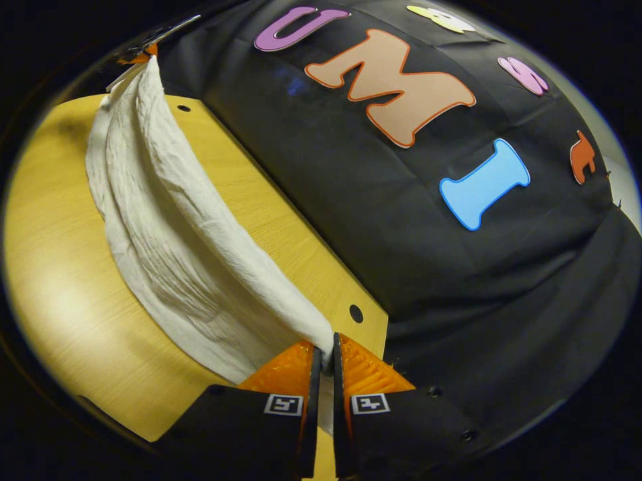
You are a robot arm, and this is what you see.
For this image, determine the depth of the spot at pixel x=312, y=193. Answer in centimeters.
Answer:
It's about 53.4 cm away.
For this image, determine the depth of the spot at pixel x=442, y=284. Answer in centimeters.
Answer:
It's about 53.1 cm away.
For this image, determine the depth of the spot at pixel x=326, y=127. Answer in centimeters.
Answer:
It's about 44.9 cm away.
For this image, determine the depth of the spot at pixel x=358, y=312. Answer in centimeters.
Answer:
It's about 52.1 cm away.
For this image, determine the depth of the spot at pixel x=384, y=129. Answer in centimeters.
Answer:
It's about 38.9 cm away.
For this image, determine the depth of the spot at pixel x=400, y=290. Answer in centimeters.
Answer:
It's about 58.0 cm away.
